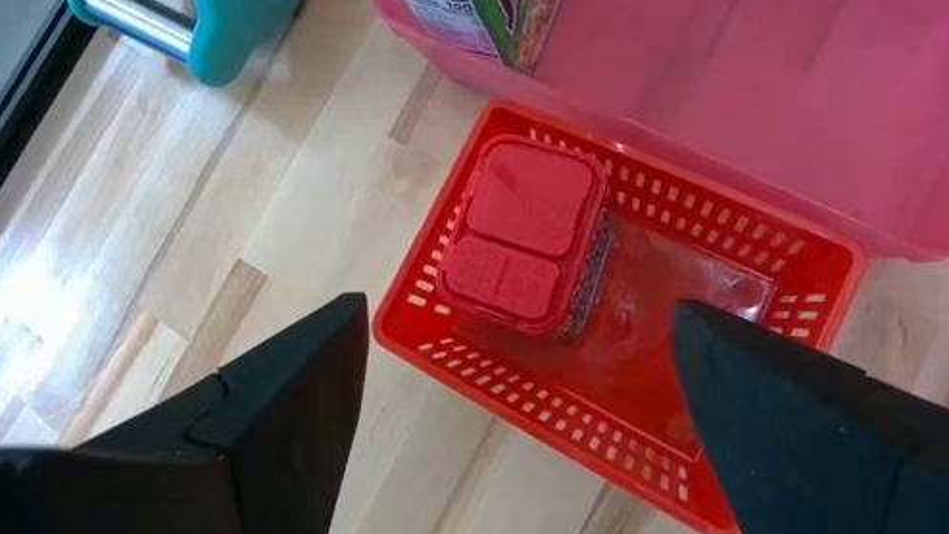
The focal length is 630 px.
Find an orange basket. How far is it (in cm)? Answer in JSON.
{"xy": [584, 390], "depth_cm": 27.8}
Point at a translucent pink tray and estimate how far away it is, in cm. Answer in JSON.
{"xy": [811, 41], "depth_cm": 28.9}
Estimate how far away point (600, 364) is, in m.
0.279
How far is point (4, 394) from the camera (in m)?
0.359
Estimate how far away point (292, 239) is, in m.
0.334
